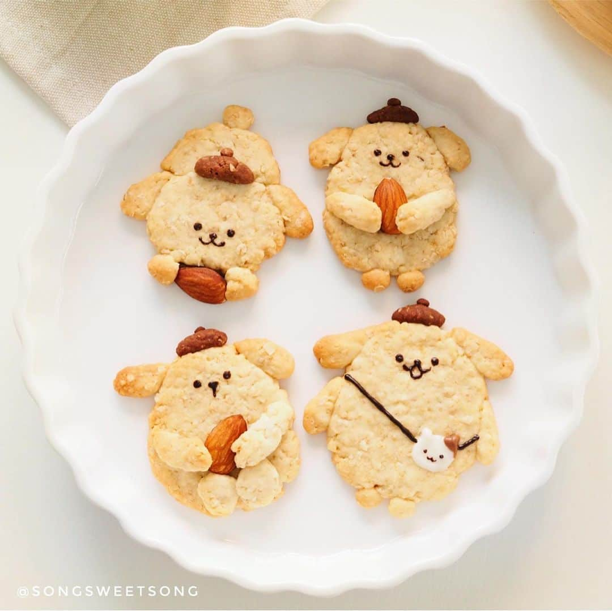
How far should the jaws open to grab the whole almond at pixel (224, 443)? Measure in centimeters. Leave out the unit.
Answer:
1.3
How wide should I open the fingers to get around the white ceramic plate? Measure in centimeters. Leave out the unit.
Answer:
22.8
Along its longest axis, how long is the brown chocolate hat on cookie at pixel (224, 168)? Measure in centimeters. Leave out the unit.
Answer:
2.4
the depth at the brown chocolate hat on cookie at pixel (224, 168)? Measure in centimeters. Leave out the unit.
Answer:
44.2
